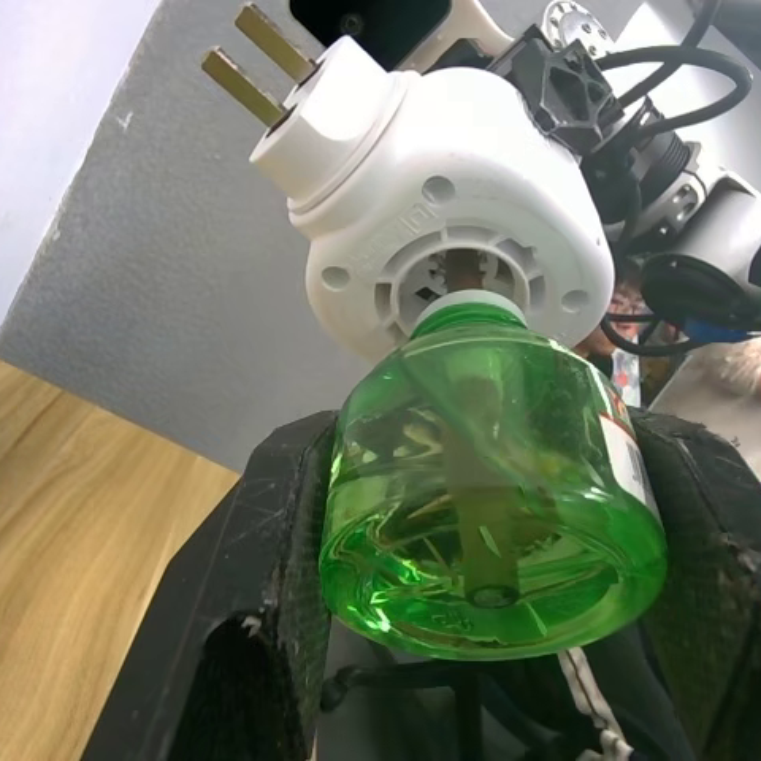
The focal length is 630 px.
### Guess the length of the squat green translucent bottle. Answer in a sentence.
The longest visible dimension of the squat green translucent bottle is 2.2 inches.

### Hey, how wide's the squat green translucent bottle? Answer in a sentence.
In reality, the squat green translucent bottle is 1.5 inches wide.

